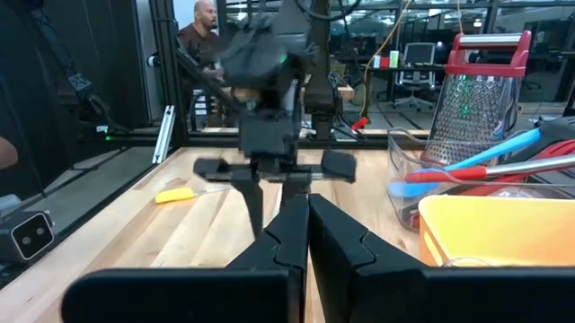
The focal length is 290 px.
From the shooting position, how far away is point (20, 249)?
1.081ft

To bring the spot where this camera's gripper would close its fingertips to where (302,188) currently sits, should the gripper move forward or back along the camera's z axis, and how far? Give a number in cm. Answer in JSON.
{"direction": "forward", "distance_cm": 22.2}

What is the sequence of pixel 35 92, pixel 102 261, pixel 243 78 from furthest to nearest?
pixel 35 92, pixel 102 261, pixel 243 78

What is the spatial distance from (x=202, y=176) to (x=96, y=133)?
58.9 centimetres

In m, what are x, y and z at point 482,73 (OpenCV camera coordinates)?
(0.311, -0.140, 0.459)

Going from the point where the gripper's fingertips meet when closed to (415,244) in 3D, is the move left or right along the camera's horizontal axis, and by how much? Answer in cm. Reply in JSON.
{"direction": "right", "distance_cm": 15.6}

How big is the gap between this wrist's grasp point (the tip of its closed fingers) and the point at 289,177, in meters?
0.214

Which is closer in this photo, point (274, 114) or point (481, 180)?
point (274, 114)

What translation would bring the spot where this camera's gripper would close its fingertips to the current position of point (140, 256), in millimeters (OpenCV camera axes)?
(-188, 98, 248)

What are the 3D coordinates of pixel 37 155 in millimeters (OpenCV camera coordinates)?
(-1991, -46, 2331)

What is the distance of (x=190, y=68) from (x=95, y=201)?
1.139 feet

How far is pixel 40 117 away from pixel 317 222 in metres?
3.045

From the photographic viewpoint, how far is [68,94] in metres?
0.673

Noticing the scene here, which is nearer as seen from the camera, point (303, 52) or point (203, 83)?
point (303, 52)

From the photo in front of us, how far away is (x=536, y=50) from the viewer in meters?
4.097

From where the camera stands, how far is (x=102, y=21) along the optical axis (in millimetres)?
2912

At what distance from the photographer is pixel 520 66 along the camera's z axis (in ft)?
1.459

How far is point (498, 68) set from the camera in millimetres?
449

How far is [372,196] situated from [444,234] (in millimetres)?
154

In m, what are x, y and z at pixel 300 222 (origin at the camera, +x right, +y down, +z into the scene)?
(0.004, 0.017, 0.082)

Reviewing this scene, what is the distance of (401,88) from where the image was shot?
12.495ft

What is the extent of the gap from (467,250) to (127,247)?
1.382 ft

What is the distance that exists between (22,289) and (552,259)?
1.933ft

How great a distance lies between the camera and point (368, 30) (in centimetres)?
391.3

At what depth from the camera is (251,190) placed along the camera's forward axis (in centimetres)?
32.3

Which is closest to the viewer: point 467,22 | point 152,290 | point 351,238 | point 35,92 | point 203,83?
point 152,290

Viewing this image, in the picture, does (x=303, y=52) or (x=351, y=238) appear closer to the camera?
(x=351, y=238)
